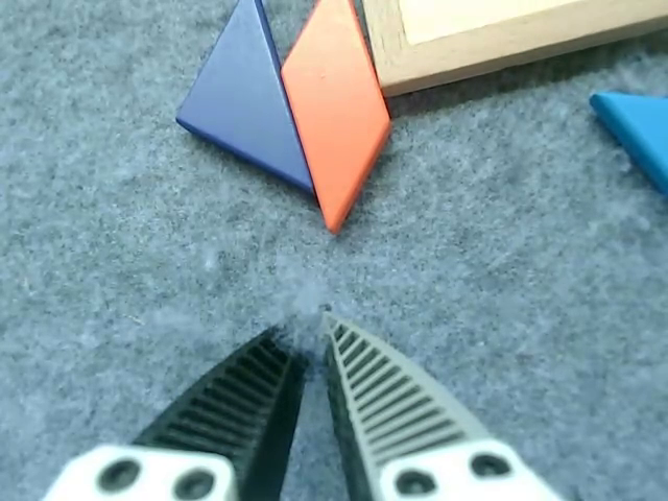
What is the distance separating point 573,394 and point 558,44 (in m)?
0.093

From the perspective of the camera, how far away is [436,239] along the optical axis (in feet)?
0.442

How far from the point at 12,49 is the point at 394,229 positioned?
0.476ft

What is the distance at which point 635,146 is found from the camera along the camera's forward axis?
4.76 inches

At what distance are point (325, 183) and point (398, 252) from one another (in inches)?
1.14

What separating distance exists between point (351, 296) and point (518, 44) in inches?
3.23

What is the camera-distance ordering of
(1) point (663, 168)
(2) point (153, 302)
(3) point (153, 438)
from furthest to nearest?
(2) point (153, 302) → (1) point (663, 168) → (3) point (153, 438)

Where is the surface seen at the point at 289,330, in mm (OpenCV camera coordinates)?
(-13, 24, 139)

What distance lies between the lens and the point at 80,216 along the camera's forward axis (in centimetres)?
15.2

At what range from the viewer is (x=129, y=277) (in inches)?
5.84

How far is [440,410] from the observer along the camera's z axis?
89mm

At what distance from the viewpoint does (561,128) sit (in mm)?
131

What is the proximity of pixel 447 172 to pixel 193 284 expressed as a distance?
0.083 m

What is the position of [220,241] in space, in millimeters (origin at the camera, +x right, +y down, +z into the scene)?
(-35, -3, 145)

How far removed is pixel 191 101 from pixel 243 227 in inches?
1.56

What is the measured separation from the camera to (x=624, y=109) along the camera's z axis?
0.394 ft

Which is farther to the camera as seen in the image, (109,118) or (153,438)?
(109,118)

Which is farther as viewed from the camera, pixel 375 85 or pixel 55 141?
pixel 55 141

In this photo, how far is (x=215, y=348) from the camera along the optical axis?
5.62 inches

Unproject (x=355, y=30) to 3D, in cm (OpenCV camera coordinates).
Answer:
(0.6, -6.2, 13.3)

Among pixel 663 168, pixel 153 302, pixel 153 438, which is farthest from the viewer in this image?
pixel 153 302

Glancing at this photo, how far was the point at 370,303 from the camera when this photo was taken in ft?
0.447
